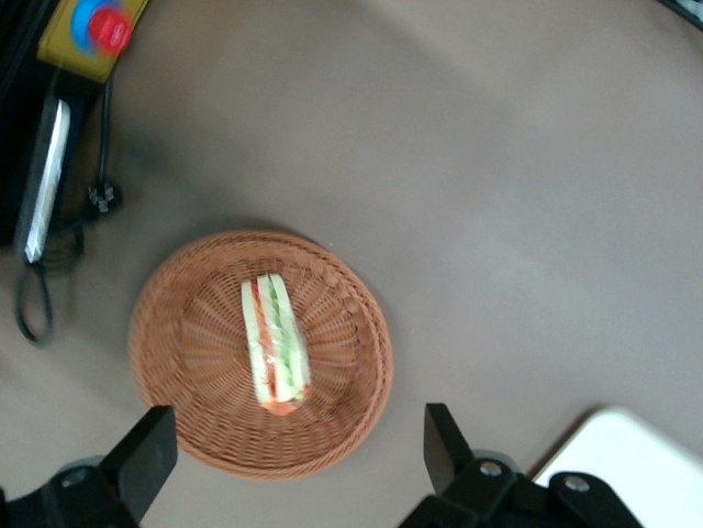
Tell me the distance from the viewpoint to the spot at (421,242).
~49.1 cm
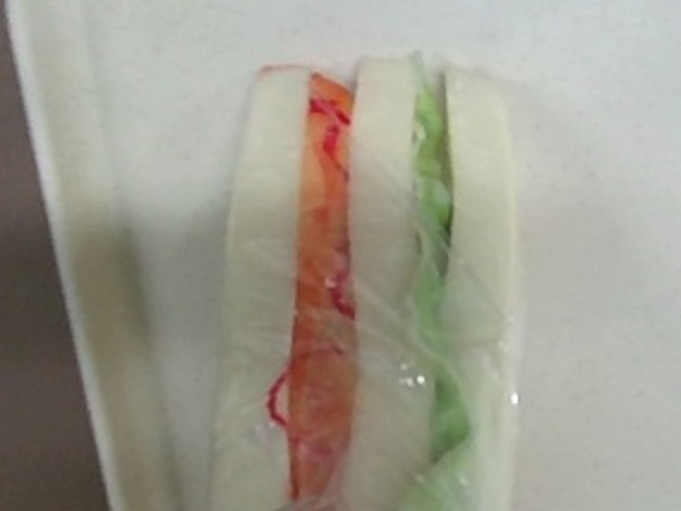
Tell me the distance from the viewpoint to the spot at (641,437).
~20.5 cm
